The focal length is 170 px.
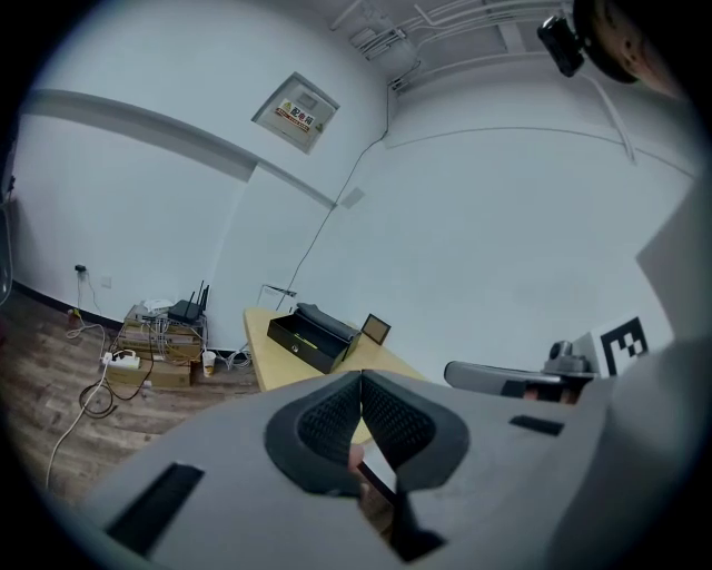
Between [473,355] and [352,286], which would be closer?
[473,355]

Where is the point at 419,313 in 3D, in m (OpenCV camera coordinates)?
(0.287, 0.131, 0.732)

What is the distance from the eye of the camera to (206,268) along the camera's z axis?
36.35 inches

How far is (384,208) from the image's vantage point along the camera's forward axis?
1036 millimetres

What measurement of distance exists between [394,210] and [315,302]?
0.882m

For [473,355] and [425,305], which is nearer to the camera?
[473,355]

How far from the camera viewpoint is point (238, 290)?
41.10 inches

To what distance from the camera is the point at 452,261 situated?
68.0cm

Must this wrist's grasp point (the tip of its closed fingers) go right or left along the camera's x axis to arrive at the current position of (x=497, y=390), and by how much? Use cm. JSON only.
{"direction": "right", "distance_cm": 10.9}

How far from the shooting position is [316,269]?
4.581 feet

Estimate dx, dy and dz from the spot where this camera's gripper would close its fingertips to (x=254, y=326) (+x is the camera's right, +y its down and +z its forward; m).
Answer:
(-0.346, 0.085, 0.385)

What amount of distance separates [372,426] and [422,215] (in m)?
0.941

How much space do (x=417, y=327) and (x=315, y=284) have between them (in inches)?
35.90

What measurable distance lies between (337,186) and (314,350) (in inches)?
48.22

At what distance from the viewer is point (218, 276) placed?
36.72 inches

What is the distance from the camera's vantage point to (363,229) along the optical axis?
3.682ft

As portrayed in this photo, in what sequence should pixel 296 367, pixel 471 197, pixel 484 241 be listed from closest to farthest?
pixel 296 367
pixel 484 241
pixel 471 197

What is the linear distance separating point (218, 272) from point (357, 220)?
1030 millimetres

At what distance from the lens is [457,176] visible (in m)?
0.723

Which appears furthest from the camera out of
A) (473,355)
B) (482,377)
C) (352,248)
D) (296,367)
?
(352,248)

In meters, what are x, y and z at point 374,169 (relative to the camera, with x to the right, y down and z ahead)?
(0.142, -0.935, 1.205)

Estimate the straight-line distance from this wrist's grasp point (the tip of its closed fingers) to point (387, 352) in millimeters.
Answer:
728

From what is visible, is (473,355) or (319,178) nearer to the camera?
(473,355)

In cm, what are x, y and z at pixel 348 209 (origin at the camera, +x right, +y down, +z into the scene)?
(-6.6, -61.0, 129.7)

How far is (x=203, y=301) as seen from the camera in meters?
0.890

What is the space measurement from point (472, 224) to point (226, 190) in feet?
4.747

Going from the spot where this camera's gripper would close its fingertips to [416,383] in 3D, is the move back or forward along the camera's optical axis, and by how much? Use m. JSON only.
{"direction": "back", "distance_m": 0.025}
